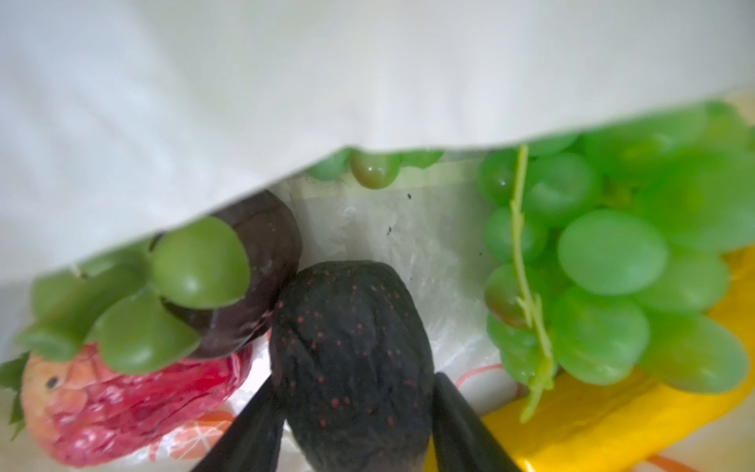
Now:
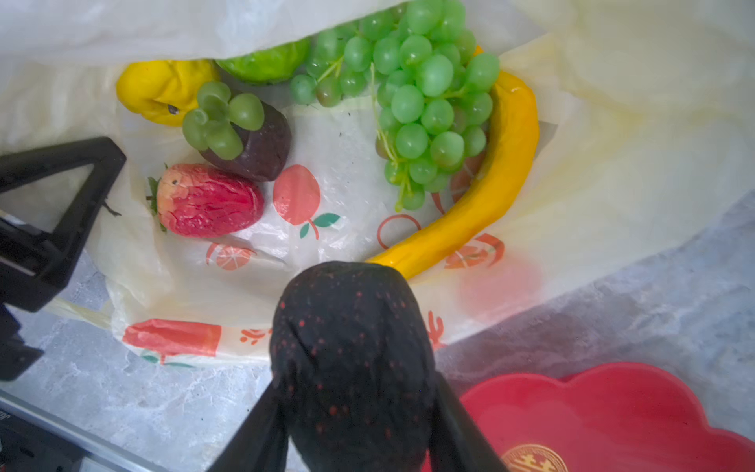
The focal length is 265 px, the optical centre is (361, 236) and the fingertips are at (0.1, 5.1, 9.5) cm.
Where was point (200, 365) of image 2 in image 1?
out of view
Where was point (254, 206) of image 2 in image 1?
[235, 373]
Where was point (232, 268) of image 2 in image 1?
[199, 454]
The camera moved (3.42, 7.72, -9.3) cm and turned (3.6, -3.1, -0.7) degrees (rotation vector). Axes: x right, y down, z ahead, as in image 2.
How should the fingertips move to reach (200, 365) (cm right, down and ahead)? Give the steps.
Same point in image 1: out of view, so can't triangulate
Depth ≈ 17.0 cm
Right of the camera ≈ -10.3 cm
Down from the camera ≈ 7.8 cm
From the fingertips = (right, down, depth) − fingertips = (-10.3, 7.8, 17.0) − (0.1, 5.1, 9.5) = (-10.4, 2.7, 7.5) cm
Would closing now pinch that exact spot? no
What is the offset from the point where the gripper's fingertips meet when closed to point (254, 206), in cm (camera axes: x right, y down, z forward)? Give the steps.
Same point in image 1: (235, 373)
Lens distortion: small
Corrected for the turn = (235, 373) rotated by (-3.6, 3.1, 0.7) degrees = (246, 390)
Parallax in y = 390 − 206 = 184 px
Pixels from centre = 390 − 236 = 154 px
Depth = (focal length × move down − pixels from centre × move ahead) ÷ parallax = (265 × 7.72 − 154 × (-9.3)) ÷ 184 = (2045.8 − (-1432.2)) ÷ 184 = 3478 ÷ 184 = 18.9 cm
Right of the camera = (x − centre x) × depth ÷ focal length = (254 − 361) × 18.9 ÷ 265 = -7.6 cm
Down from the camera = (y − centre y) × depth ÷ focal length = (206 − 236) × 18.9 ÷ 265 = -2.1 cm
From the fingertips = (right, down, depth) − fingertips = (-7.6, -2.1, 18.9) − (0.1, 5.1, 9.5) = (-7.7, -7.2, 9.4) cm
Would closing now pinch that exact spot? no
